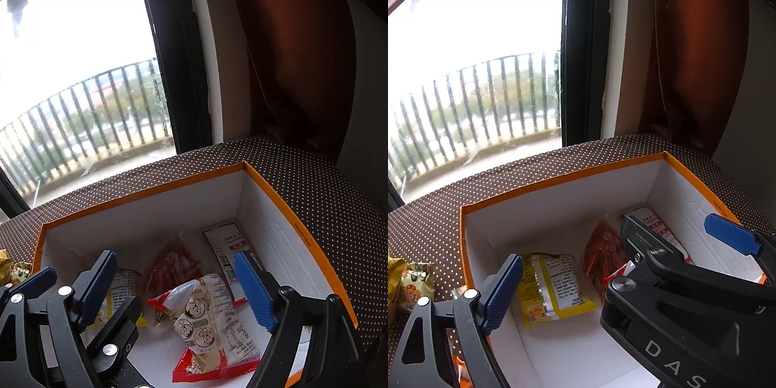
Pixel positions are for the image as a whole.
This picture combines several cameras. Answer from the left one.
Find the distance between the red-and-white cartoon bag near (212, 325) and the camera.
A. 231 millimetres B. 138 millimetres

B. 138 millimetres

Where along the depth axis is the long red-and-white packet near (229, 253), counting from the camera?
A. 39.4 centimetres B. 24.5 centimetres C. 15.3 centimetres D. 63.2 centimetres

B. 24.5 centimetres

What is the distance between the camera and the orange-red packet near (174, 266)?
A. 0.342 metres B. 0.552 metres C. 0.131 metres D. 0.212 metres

D. 0.212 metres

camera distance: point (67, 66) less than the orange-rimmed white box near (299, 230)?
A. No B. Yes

A. No

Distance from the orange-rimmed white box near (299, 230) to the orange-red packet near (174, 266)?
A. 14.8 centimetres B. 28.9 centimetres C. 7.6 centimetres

A. 14.8 centimetres

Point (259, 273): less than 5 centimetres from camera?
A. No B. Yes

A. No

